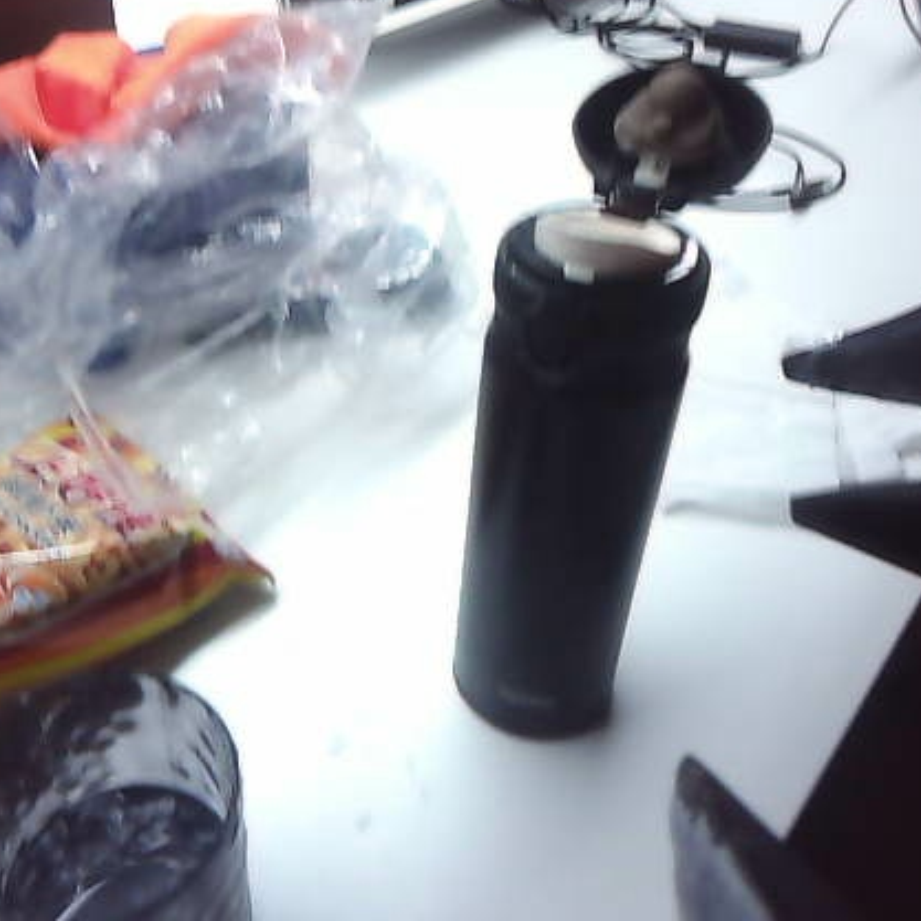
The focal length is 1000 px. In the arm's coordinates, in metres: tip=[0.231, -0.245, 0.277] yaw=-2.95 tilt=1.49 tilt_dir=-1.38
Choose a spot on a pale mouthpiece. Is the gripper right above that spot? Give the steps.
Pale mouthpiece: pixel (606, 241)
Going straight down, the gripper lands: below the image
Offset right in the image ≈ 0.072 m
Offset up in the image ≈ 0.204 m
Image right, in the arm's axes = (cos(yaw), sin(yaw)) = (cos(-2.95), sin(-2.95)) = (-0.982, -0.190)
Image up, in the arm's axes = (-sin(yaw), cos(yaw)) = (0.190, -0.982)
Move = offset right × image right + offset up × image up = 0.072 × (-0.982, -0.190) + 0.204 × (0.190, -0.982) = (-0.032, -0.214) m
New position = tip + move = (0.231, -0.245) + (-0.032, -0.214) = (0.199, -0.459) m
Length of the move = √((-0.032)² + (-0.214)²) = 0.216 m
Lined up (within 0.02 m)? 0.216 ≥ 0.02, so no
